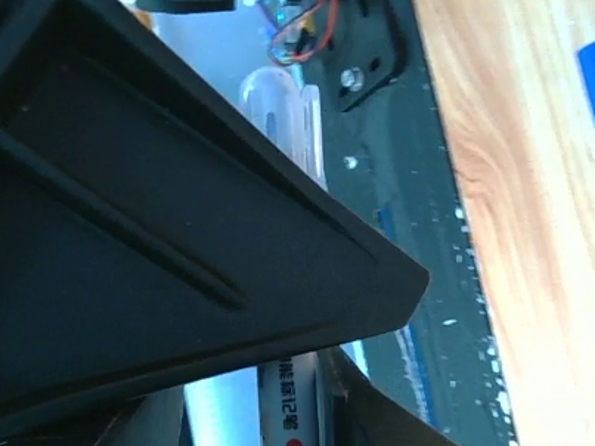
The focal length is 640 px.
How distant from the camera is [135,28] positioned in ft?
0.30

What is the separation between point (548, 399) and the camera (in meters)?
0.29

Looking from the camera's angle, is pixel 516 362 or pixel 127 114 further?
pixel 516 362

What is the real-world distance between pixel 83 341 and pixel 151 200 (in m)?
0.02

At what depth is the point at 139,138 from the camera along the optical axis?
98mm

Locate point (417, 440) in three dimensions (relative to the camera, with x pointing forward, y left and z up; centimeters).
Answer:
(8.3, -1.6, -2.9)

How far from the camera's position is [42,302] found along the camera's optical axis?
0.09 m

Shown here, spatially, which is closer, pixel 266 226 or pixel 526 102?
pixel 266 226

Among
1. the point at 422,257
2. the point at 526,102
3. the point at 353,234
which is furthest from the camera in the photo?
the point at 422,257

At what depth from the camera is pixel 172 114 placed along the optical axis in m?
0.10

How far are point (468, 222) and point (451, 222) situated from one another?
0.48 inches

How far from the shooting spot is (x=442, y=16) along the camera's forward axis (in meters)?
0.33

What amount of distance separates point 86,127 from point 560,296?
0.24m

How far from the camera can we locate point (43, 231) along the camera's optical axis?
0.09 m

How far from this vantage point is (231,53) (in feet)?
1.73

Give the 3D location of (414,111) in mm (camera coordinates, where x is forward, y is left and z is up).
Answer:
(352, -63, 60)

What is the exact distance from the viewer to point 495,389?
0.32 meters

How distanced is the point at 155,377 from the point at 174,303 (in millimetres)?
12

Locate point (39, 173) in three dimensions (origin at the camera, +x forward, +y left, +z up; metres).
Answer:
(0.088, 0.036, 0.007)

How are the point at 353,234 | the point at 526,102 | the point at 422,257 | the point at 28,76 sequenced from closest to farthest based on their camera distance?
the point at 28,76 < the point at 353,234 < the point at 526,102 < the point at 422,257

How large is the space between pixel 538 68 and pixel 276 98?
0.629ft

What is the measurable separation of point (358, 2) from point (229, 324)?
0.31 meters

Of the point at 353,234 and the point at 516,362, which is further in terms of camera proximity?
the point at 516,362
